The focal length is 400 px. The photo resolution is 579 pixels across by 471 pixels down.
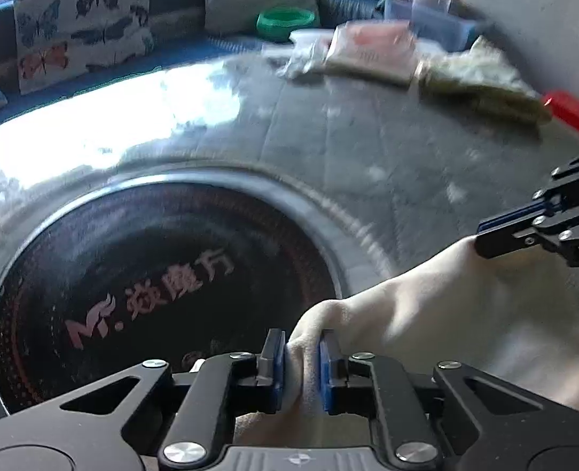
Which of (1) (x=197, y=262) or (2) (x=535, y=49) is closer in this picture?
(1) (x=197, y=262)

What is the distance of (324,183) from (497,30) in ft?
5.381

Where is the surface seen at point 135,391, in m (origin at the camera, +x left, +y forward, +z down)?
(0.035, 0.080, 0.035)

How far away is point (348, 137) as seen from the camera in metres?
0.375

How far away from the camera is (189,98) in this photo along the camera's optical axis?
16.62 inches

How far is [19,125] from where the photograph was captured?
1.234 ft

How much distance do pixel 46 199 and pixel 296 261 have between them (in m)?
0.212

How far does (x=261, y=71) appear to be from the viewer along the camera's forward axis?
49.5 cm

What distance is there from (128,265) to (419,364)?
18.5 centimetres

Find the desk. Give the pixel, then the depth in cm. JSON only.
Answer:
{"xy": [353, 145], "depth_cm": 36.4}

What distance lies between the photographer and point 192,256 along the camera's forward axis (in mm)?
253

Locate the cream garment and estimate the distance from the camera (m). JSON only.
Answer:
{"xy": [486, 310], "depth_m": 0.211}

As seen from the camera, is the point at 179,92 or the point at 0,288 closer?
the point at 0,288

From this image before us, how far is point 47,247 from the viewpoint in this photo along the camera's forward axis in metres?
0.248

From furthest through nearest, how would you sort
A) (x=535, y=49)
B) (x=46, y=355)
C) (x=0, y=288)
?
(x=535, y=49), (x=0, y=288), (x=46, y=355)

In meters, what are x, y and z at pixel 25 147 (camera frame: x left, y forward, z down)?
(0.277, 0.342, -0.093)

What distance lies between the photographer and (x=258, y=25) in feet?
5.083

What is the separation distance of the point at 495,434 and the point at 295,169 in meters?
0.287

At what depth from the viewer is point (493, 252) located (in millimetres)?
226
